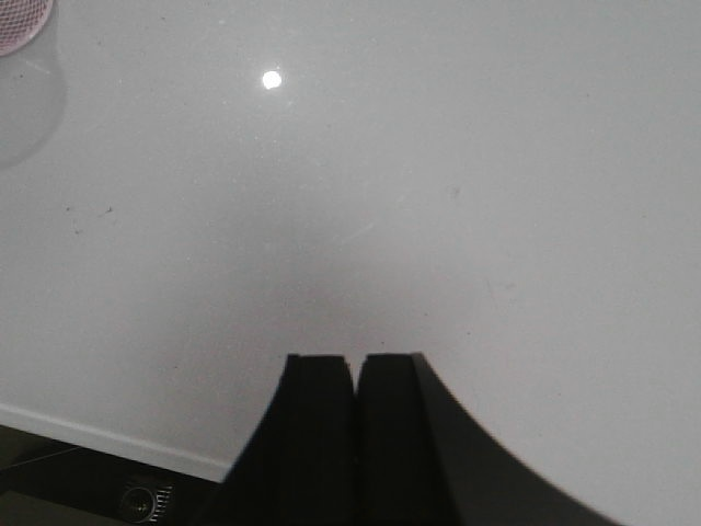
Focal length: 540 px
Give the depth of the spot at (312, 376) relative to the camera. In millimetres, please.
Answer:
104 mm.
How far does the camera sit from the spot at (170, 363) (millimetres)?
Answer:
Its depth is about 289 mm.
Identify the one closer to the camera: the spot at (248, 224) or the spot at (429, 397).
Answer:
The spot at (429, 397) sits closer.
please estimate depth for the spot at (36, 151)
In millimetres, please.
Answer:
321 mm from the camera.
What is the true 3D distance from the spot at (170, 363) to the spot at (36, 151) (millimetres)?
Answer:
About 151 mm, straight-line.
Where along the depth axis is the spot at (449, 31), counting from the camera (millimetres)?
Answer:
I'd estimate 348 mm.
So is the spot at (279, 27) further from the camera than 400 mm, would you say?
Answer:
no
